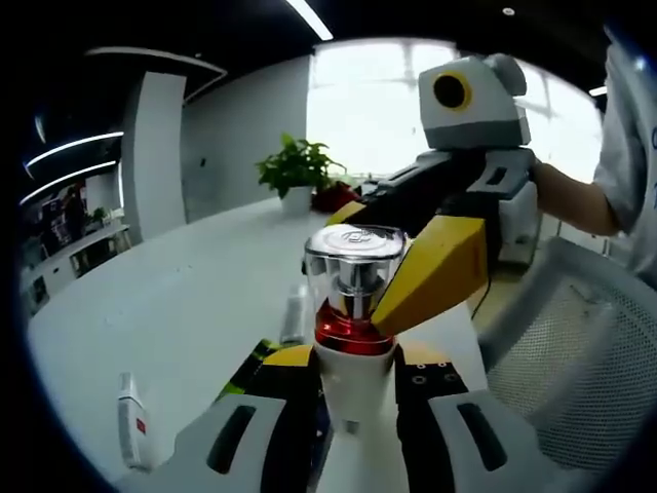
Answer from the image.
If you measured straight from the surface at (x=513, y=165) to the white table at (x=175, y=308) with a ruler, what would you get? I get 0.456 m.
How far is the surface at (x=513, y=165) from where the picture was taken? Approximately 0.079 m.
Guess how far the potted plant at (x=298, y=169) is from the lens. The potted plant at (x=298, y=169) sits about 0.846 m away.
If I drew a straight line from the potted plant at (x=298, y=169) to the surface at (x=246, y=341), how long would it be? Best guess: 0.767 m.
